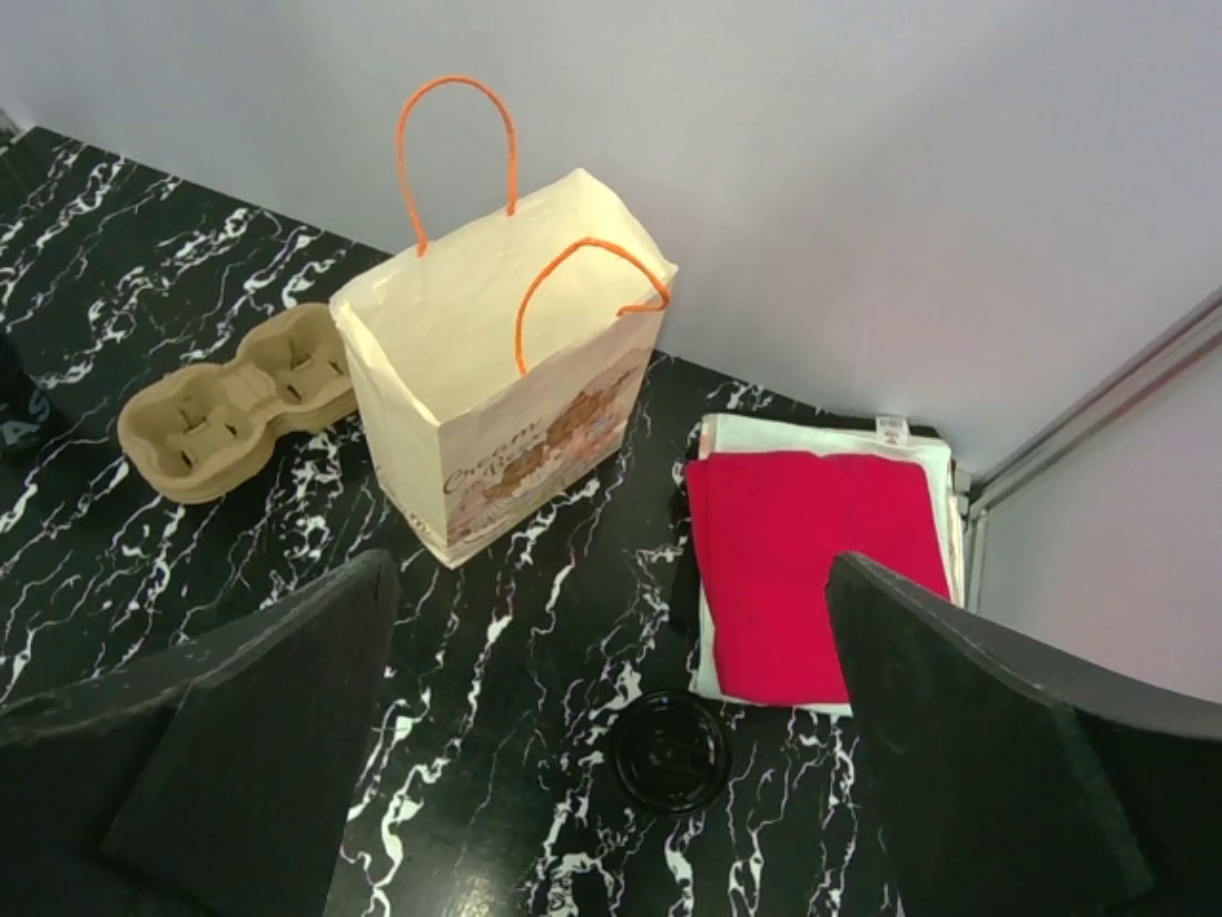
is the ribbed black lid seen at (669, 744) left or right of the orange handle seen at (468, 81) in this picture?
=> right
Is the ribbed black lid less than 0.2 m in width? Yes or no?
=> yes
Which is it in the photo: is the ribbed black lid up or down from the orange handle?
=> down
